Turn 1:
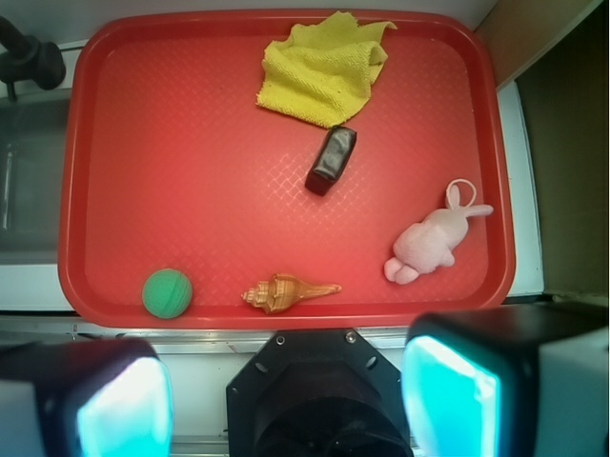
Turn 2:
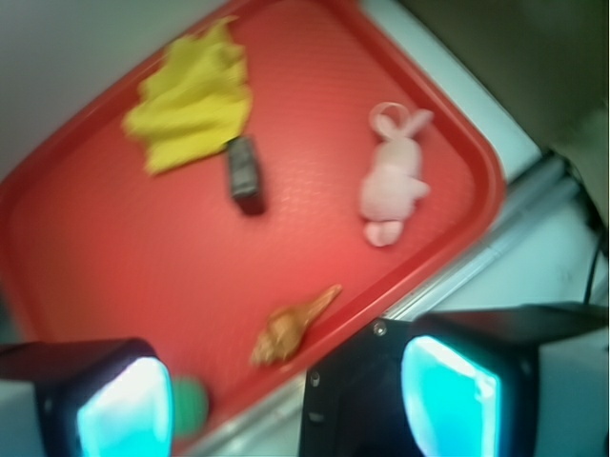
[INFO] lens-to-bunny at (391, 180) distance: 22.1 cm
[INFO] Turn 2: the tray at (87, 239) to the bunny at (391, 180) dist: 26.5 cm
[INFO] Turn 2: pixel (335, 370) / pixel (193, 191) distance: 18.5 cm
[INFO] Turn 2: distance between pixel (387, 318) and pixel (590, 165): 20.6 cm
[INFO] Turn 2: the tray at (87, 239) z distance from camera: 27.7 cm
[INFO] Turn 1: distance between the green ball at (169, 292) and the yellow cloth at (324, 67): 24.0 cm
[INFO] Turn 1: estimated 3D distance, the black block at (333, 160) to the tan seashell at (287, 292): 11.3 cm
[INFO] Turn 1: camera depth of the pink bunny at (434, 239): 25.5 cm
